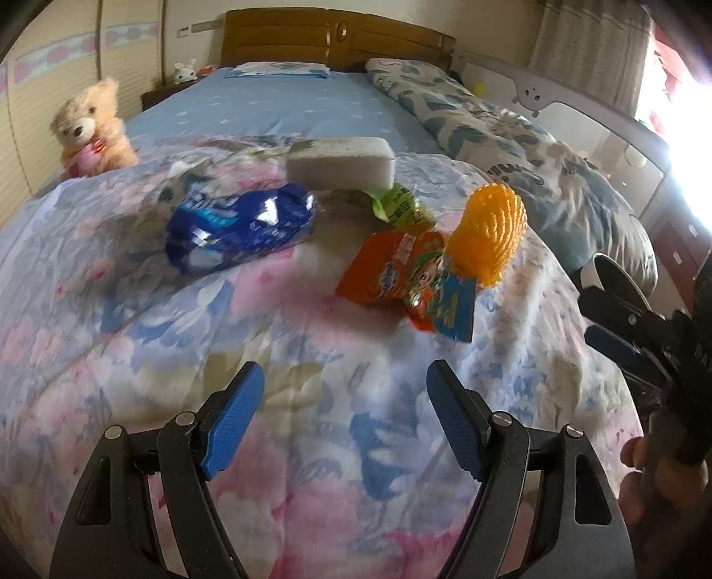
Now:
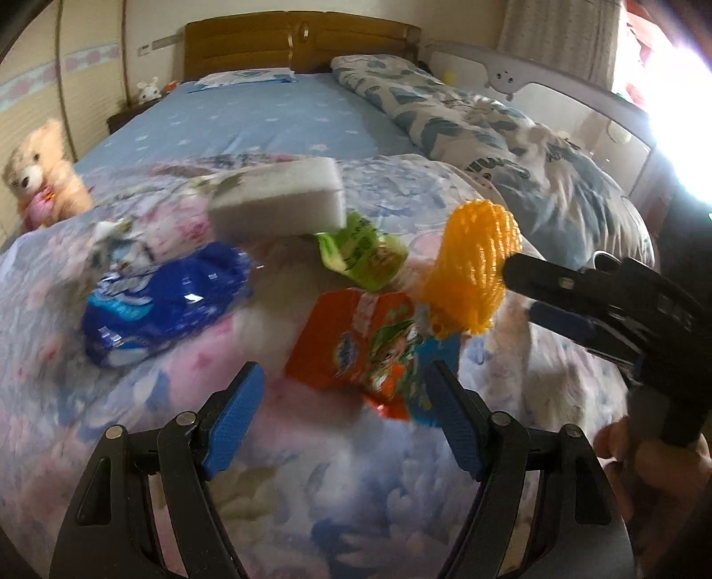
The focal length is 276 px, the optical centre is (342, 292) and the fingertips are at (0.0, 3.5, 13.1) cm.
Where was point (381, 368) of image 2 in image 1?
[417, 287]
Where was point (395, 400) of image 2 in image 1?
[425, 319]
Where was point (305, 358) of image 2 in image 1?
[353, 282]
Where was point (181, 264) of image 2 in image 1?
[263, 193]
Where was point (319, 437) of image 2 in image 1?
[362, 342]
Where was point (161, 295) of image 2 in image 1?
[245, 213]
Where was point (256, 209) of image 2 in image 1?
[329, 164]
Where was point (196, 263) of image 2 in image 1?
[275, 195]
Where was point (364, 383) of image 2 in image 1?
[404, 297]
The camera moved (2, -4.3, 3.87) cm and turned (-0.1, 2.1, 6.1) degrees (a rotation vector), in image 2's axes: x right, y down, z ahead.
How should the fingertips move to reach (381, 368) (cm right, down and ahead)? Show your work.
In image 1: (417, 287)
Lens distortion: small
Without the rotation = (417, 287) rotated by (0.1, -2.1, -6.1) degrees = (405, 279)
Disparity in y = 279 − 368 = -89 px
Pixels from centre = 279 − 292 = -13 px
Depth = (focal length × move down − pixels from centre × move ahead) ÷ disparity = (276 × (-4.3) − (-13) × 3.87) ÷ (-89) = (-1186.8 − (-50.31)) ÷ (-89) = -1136.49 ÷ (-89) = 12.8 cm
Right of the camera ≈ 1.8 cm
Down from the camera ≈ 3.7 cm
Offset = (right, down, depth) − fingertips = (1.8, 3.7, 12.8) − (0.0, 3.5, 13.1) = (1.8, 0.2, -0.3) cm
Between the fingers? yes
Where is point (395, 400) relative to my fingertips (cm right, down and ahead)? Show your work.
In image 1: (425, 319)
Lens distortion: too large to triangulate
Depth by eye ≈ 12.8 cm
Right of the camera ≈ 2.6 cm
Down from the camera ≈ 5.3 cm
Offset = (right, down, depth) − fingertips = (2.6, 5.3, 12.8) − (0.0, 3.5, 13.1) = (2.6, 1.8, -0.3) cm
Between the fingers? maybe
